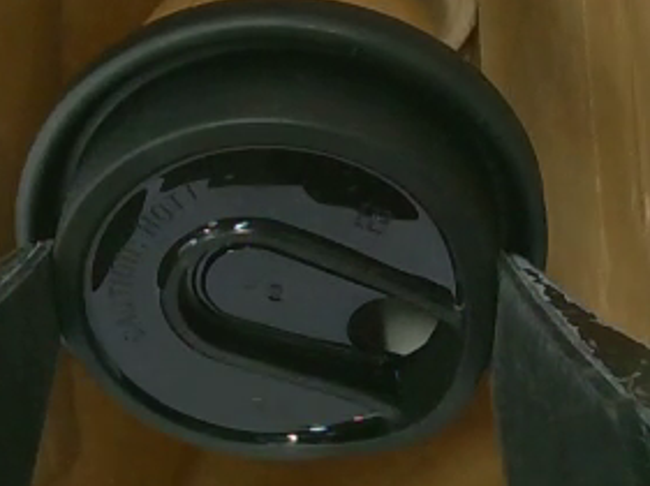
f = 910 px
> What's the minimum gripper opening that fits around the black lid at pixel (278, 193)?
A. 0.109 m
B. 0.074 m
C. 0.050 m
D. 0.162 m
B. 0.074 m
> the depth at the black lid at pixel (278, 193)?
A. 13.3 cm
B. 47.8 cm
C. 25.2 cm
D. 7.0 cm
A. 13.3 cm
